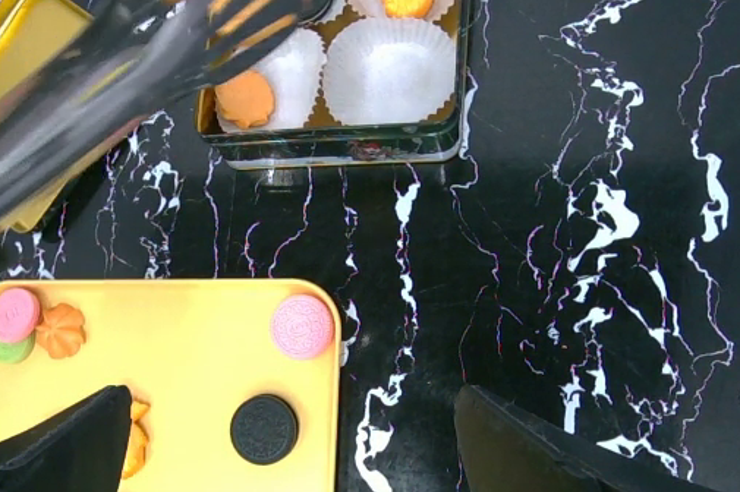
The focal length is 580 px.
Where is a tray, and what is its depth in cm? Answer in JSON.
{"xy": [189, 341], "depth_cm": 41.6}
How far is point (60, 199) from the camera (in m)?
0.461
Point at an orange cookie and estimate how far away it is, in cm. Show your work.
Position in the image: (62, 337)
Endpoints: (60, 303), (60, 358)
Span in the image = 358 − 303 = 55 px
True span ≈ 4.2 cm
Distance = focal length × true span ÷ span in the image = 580 × 4.2 ÷ 55 = 44.3 cm
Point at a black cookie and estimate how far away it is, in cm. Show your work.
Position in the image: (264, 428)
Endpoints: (240, 453), (287, 406)
Span in the image = √((287 − 240)² + (453 − 406)²) = 66 px
True span ≈ 4.5 cm
Distance = focal length × true span ÷ span in the image = 580 × 4.5 ÷ 66 = 39.5 cm
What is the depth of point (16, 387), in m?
0.458
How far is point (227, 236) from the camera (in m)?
0.420
